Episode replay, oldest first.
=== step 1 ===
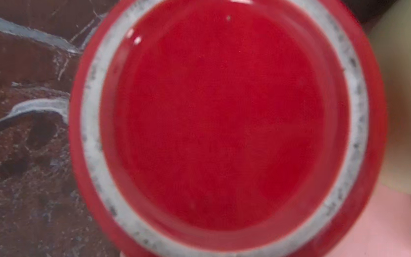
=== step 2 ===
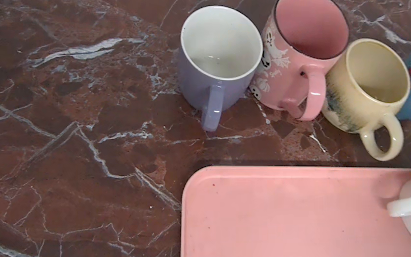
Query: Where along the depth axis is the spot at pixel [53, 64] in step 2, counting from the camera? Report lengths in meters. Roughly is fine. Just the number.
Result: 0.40
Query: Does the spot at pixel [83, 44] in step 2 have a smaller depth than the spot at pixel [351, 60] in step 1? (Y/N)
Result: N.
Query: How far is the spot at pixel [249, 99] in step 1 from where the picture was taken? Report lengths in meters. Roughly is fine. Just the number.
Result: 0.08
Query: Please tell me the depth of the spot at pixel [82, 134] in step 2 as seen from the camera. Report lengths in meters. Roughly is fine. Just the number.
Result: 0.38
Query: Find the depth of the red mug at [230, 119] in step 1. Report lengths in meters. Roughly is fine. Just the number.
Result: 0.08
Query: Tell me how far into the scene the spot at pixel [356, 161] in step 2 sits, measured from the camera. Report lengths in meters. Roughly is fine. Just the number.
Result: 0.41
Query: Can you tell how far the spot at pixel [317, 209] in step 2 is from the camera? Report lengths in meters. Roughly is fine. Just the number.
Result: 0.38
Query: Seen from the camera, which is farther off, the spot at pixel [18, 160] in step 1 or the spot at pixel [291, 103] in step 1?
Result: spot at pixel [18, 160] in step 1
